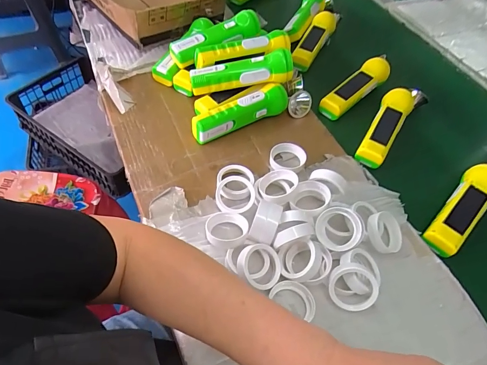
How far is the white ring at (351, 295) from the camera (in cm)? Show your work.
Endpoints: (327, 287), (379, 287)
Real size ≈ 5.8 cm
Size in the image = 379 - 327 = 52 px
Focal length ≈ 330 px
Depth = focal length × real size / size in the image = 330 × 5.8 / 52 = 36.8 cm
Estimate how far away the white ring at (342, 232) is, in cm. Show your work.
Endpoints: (314, 229), (364, 229)
Real size ≈ 6.1 cm
Size in the image = 364 - 314 = 50 px
Depth = focal length × real size / size in the image = 330 × 6.1 / 50 = 40.3 cm
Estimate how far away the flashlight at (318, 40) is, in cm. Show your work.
Endpoints: (332, 12), (296, 69)
Real size ≈ 13.1 cm
Size in the image = √((332 - 296)² + (69 - 12)²) = 67 px
Depth = focal length × real size / size in the image = 330 × 13.1 / 67 = 64.5 cm
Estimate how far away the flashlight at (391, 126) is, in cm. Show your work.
Endpoints: (415, 89), (361, 163)
Real size ≈ 14.6 cm
Size in the image = √((415 - 361)² + (163 - 89)²) = 92 px
Depth = focal length × real size / size in the image = 330 × 14.6 / 92 = 52.4 cm
